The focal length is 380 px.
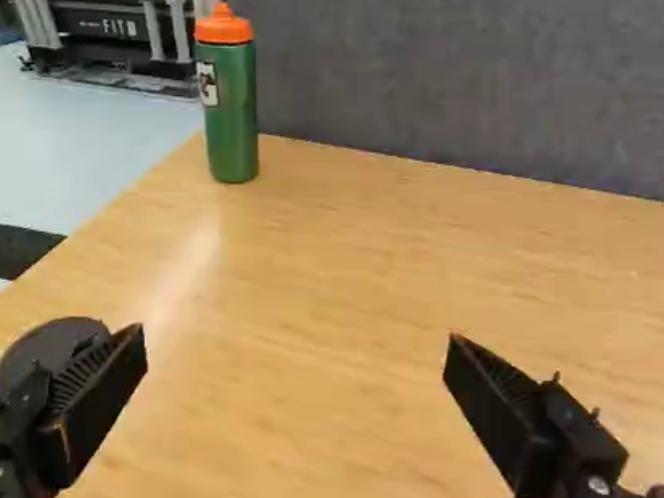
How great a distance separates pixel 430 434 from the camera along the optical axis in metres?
0.32

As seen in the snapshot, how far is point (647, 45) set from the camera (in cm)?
53.6

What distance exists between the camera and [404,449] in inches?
11.99

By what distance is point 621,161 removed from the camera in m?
0.63

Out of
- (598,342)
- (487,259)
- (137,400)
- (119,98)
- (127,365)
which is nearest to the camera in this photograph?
(127,365)

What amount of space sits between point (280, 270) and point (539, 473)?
13.39 inches

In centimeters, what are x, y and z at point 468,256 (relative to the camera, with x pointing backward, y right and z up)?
(-48.7, 16.4, -0.9)

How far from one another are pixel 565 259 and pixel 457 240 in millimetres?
128

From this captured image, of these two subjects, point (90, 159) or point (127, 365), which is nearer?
point (127, 365)

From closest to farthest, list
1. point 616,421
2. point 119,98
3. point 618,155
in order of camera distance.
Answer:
point 616,421
point 618,155
point 119,98

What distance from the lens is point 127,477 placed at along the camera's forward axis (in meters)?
0.26

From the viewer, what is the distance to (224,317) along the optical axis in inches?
14.81

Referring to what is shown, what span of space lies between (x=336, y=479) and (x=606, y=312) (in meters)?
0.34

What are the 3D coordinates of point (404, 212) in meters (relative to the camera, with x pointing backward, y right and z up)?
(-0.546, 0.097, 0.050)

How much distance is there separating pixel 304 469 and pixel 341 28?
595 millimetres

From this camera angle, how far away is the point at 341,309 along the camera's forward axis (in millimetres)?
403

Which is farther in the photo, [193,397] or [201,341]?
[201,341]

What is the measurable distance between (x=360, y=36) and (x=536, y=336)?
1.589 ft

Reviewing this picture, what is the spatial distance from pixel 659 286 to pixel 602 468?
46.7 cm

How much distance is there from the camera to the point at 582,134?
616 millimetres

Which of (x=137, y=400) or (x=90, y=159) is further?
(x=90, y=159)

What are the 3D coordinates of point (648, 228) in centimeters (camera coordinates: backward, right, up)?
(-56.9, 43.3, 2.7)

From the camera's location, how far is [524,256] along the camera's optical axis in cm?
49.7
